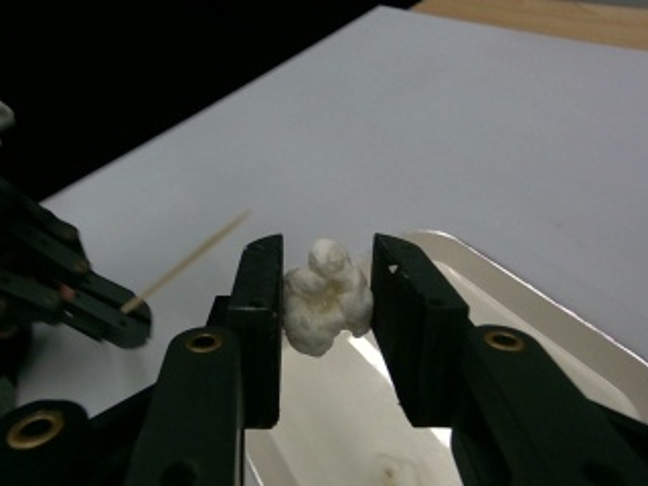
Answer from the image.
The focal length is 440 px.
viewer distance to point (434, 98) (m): 0.37
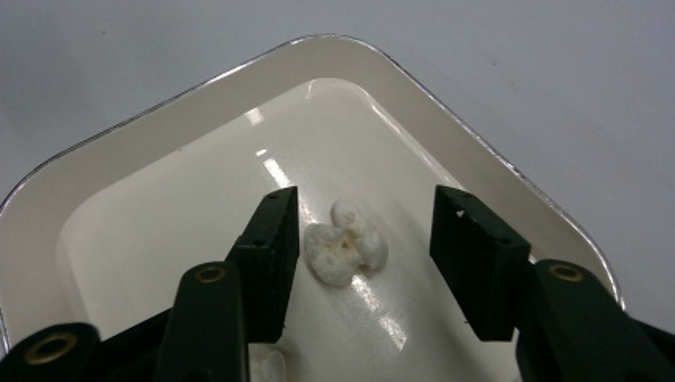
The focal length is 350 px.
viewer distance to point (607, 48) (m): 0.17
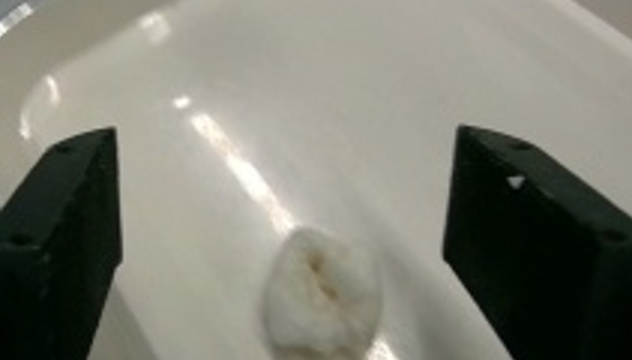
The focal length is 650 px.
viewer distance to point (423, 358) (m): 0.13
